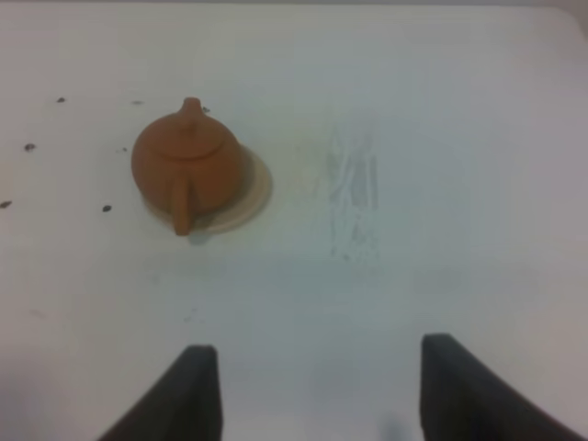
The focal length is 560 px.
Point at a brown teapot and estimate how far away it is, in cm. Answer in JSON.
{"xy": [188, 161], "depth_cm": 41.5}
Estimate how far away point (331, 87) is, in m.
0.56
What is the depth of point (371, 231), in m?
0.45
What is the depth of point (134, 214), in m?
0.46
